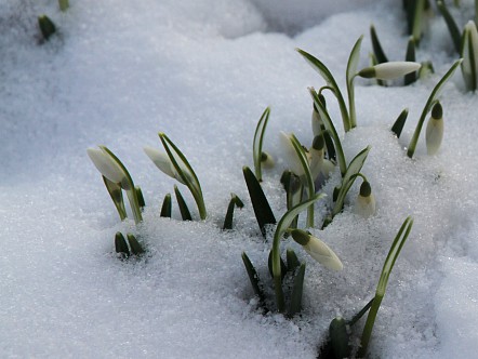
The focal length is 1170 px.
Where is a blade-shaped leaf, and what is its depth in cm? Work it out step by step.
Position in the image: (429, 106)
Endpoints: (408, 156), (460, 58)
Size in pixels = √((460 − 408)² + (156 − 58)²) = 111 px
Physical size ≈ 6.2 cm
Distance = focal length × physical size ÷ size in pixels = 1170 × 6.2 ÷ 111 = 65.4 cm
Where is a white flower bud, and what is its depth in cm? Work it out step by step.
Position in the image: (389, 70)
Endpoints: (357, 74), (420, 66)
Size in pixels = √((420 − 357)² + (74 − 66)²) = 64 px
Physical size ≈ 3.6 cm
Distance = focal length × physical size ÷ size in pixels = 1170 × 3.6 ÷ 64 = 65.8 cm
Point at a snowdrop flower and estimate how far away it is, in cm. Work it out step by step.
Position in the image: (470, 55)
Endpoints: (470, 21), (470, 90)
Size in pixels = 90 − 21 = 69 px
Physical size ≈ 4.4 cm
Distance = focal length × physical size ÷ size in pixels = 1170 × 4.4 ÷ 69 = 74.6 cm
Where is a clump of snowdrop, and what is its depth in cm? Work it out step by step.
Position in the image: (116, 181)
Endpoints: (97, 148), (140, 221)
Size in pixels = √((140 − 97)² + (221 − 148)²) = 85 px
Physical size ≈ 4.6 cm
Distance = focal length × physical size ÷ size in pixels = 1170 × 4.6 ÷ 85 = 63.3 cm
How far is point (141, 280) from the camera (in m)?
0.637
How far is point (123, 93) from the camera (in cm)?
76.7
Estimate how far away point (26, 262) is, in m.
0.641
